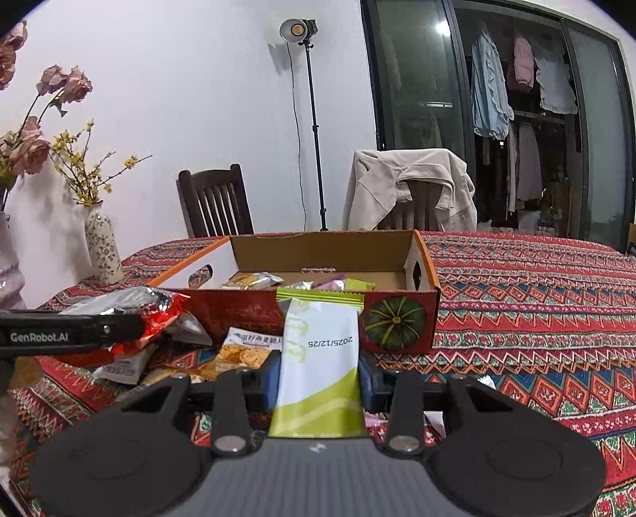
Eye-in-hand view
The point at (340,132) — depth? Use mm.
Around 1758 millimetres.
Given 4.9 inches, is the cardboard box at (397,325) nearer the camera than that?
No.
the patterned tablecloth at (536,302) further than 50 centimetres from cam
No.
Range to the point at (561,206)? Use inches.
I'd estimate 107.1 inches.
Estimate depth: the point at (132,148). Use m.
It's about 0.705 metres away.
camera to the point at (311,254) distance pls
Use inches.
19.6 inches from the camera.
